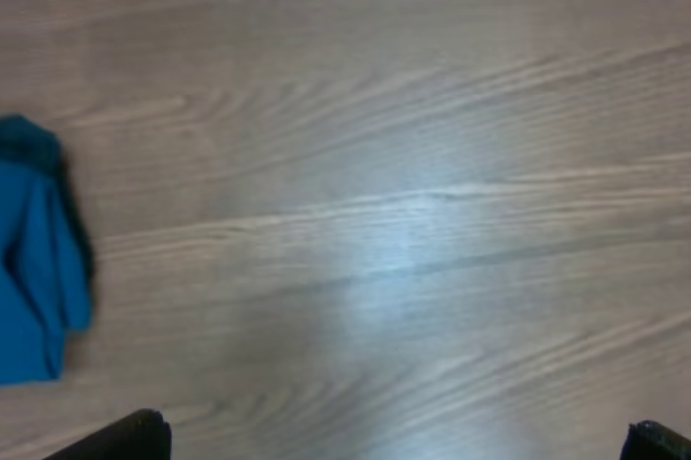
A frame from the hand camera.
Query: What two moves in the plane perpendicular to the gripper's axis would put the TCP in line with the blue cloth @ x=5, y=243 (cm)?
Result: left: 27.1, down: 5.7
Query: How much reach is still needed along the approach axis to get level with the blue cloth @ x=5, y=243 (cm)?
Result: 22.9
